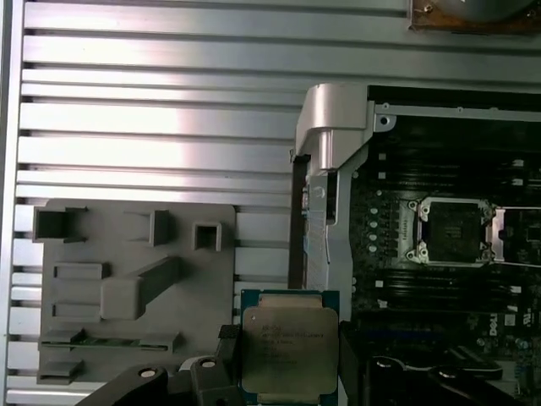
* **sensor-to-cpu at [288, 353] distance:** 148 mm
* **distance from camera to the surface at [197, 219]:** 384 mm
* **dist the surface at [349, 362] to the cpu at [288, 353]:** 29 mm
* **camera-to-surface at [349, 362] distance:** 130 mm
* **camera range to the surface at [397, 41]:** 396 mm
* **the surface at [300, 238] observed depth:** 372 mm
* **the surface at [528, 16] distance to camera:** 386 mm
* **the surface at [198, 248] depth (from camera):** 350 mm
